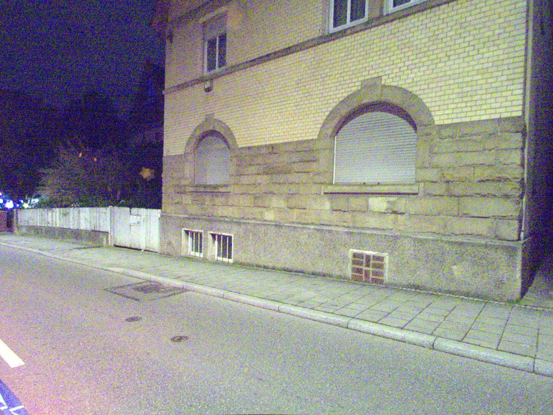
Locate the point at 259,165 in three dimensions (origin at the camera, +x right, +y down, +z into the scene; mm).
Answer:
(-417, -967, 8223)

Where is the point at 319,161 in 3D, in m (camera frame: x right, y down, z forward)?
(0.88, -0.92, 7.16)

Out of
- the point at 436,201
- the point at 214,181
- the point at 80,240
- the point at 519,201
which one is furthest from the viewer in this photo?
the point at 80,240

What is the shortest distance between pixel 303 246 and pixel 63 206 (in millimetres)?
15842

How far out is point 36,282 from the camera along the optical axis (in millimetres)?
7024

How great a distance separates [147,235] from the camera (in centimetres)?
1146

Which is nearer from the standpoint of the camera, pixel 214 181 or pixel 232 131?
pixel 232 131

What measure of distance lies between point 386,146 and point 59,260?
10024 millimetres

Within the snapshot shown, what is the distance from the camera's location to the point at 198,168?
10.0 metres

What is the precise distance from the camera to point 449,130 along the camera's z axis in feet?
18.6

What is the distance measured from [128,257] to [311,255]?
6166mm

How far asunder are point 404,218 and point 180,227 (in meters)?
6.48

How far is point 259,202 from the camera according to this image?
816 cm

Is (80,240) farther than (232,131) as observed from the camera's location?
Yes

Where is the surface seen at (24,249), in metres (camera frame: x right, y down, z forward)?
(-9.75, 1.57, 12.91)

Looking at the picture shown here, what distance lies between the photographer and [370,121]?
6.72 m

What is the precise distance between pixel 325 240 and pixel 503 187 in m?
3.12

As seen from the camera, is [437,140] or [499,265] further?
[437,140]

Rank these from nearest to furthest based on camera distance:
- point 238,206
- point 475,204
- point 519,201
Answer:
point 519,201
point 475,204
point 238,206

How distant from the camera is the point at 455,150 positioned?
561cm

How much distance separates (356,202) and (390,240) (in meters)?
0.94

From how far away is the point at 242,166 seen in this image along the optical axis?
338 inches

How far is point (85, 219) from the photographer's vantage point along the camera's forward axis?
14422 mm
